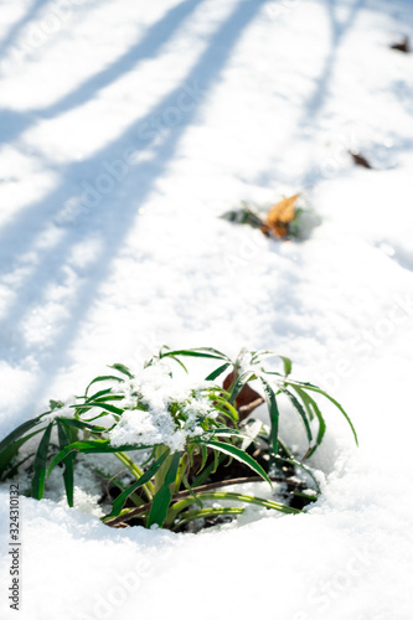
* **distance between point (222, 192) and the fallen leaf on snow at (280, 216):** 93 millimeters.
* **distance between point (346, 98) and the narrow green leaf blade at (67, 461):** 956 millimeters.
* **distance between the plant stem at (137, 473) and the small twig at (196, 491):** 57 millimeters.
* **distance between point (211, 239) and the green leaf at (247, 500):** 455 millimeters.
